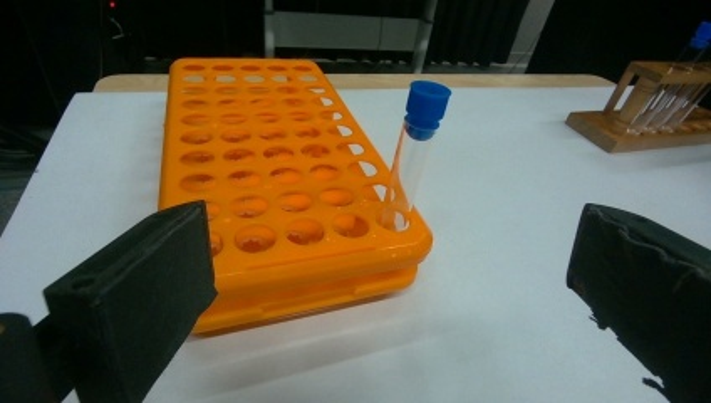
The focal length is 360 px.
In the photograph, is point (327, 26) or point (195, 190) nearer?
point (195, 190)

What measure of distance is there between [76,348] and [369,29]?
1.891 meters

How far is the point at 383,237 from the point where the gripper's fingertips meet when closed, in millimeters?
62

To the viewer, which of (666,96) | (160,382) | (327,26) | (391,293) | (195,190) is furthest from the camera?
(327,26)

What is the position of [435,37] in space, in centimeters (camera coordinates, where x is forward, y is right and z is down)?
(231.0, 51.5, -104.6)

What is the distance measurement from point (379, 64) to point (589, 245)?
7.699 ft

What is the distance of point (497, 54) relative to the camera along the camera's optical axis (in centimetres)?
255.2

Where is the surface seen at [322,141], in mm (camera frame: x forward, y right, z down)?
(233, -20, -38)

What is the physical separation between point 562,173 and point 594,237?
0.299 meters

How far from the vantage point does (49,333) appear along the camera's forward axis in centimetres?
5.3

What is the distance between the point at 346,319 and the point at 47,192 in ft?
0.691

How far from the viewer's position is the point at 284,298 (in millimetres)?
167

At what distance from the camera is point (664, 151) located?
0.406 metres

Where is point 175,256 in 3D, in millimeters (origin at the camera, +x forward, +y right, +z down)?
(72, -35, 11)

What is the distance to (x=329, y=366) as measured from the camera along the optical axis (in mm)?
170

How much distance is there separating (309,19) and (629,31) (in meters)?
1.213

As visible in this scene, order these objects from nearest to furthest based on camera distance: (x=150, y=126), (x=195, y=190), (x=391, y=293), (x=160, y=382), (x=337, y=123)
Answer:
(x=160, y=382) < (x=195, y=190) < (x=391, y=293) < (x=337, y=123) < (x=150, y=126)

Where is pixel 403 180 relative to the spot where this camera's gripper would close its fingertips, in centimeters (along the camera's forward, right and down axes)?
(5.6, 1.2, -1.7)

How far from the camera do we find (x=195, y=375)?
15.9 cm

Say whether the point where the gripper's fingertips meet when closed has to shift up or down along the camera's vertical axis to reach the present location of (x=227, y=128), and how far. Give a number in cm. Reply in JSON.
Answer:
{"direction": "up", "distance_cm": 5.3}

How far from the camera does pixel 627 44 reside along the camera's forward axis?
1.175m

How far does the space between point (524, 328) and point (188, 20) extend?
5.778 ft

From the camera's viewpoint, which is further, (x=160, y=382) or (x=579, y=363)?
(x=579, y=363)

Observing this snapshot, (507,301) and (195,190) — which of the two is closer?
(195,190)

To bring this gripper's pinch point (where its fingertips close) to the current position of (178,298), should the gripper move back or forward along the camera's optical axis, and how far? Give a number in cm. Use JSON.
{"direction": "back", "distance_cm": 4.0}

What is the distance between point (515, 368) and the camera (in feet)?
0.595

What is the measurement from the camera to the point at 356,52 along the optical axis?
2197 millimetres
